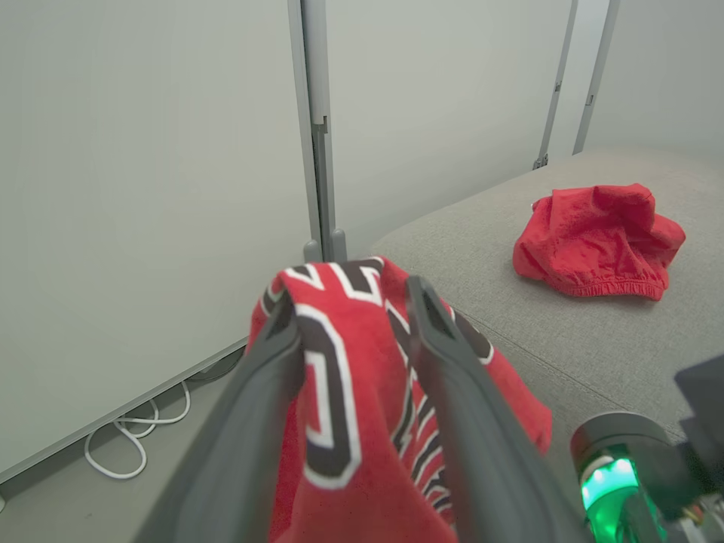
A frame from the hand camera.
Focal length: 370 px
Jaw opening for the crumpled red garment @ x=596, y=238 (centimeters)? Something like 12 centimeters.
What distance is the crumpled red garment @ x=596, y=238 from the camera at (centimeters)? About 43 centimeters.
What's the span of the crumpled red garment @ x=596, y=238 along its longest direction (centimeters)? Around 19 centimeters, longest side.
